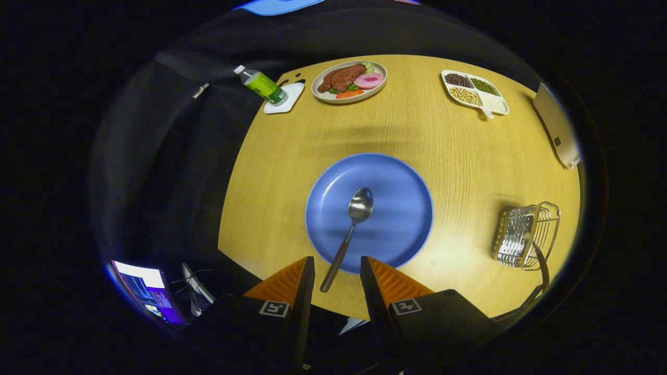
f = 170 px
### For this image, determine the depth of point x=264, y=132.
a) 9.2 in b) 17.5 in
b) 17.5 in

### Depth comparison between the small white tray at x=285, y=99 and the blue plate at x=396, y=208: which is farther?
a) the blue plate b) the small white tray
b) the small white tray

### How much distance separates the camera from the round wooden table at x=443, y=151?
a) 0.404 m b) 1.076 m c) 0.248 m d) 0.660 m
c) 0.248 m

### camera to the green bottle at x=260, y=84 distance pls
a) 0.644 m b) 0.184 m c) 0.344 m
c) 0.344 m

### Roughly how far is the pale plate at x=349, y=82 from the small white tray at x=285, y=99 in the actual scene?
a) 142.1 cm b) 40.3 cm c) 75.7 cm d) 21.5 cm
d) 21.5 cm

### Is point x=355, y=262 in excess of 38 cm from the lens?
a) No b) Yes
a) No

